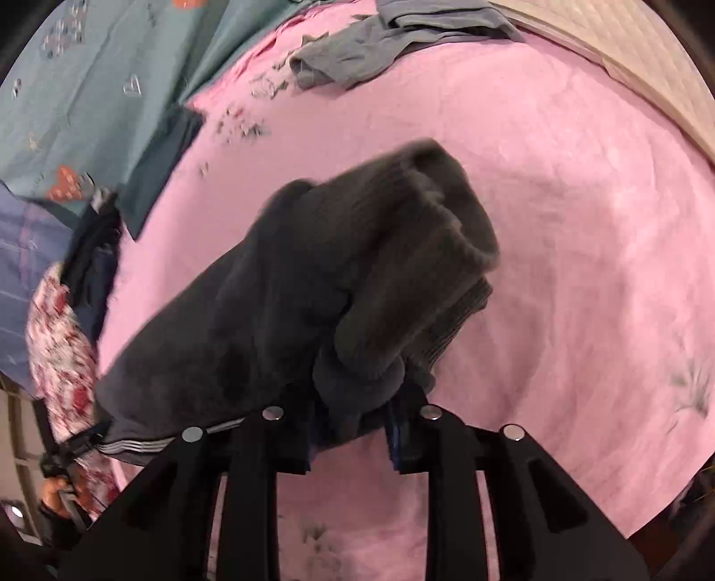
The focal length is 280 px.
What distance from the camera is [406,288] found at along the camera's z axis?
0.076m

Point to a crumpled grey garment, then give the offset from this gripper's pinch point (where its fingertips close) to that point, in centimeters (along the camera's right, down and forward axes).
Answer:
[357, 58], offset (0.2, -28.9, 8.8)

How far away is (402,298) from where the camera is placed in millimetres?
77

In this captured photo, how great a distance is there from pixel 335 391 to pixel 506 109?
223 mm

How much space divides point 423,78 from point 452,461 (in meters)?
0.286

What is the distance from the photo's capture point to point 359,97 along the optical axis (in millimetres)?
224

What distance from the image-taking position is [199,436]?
0.063m

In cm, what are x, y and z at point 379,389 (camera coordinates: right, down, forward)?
(0.8, 3.1, 8.4)

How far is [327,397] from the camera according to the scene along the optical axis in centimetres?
8.6

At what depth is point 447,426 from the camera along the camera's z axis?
0.228ft

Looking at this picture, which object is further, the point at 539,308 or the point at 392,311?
the point at 539,308

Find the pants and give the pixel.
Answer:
(267, 313)

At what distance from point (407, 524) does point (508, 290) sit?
14.2cm

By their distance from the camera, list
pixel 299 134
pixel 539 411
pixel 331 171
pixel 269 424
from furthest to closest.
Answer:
pixel 299 134 > pixel 331 171 > pixel 539 411 > pixel 269 424

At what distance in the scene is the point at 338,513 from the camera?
130mm

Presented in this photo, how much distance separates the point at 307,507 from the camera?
0.455 feet

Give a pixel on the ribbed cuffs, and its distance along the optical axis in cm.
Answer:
[447, 223], 6.9 cm

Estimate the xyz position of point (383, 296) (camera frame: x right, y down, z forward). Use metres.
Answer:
(0.008, 0.001, 0.079)

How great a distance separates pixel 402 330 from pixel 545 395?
0.307 feet

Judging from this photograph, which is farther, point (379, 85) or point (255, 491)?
point (379, 85)
